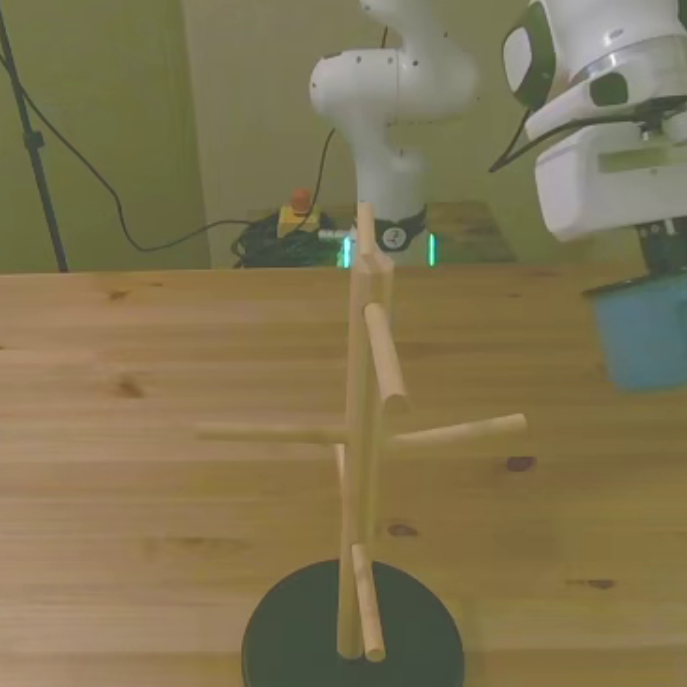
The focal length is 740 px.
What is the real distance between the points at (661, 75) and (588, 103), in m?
0.063
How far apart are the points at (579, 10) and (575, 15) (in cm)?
0.5
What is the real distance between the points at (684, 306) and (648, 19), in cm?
20.8
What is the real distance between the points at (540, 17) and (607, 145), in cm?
14.1
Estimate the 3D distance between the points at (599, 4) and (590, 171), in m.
0.129
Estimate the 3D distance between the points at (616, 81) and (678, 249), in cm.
13.0
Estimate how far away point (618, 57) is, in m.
0.531
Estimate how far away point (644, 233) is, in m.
0.548
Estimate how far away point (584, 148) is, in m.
0.511
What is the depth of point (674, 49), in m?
0.524
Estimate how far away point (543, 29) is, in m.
0.596
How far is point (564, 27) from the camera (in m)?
0.568
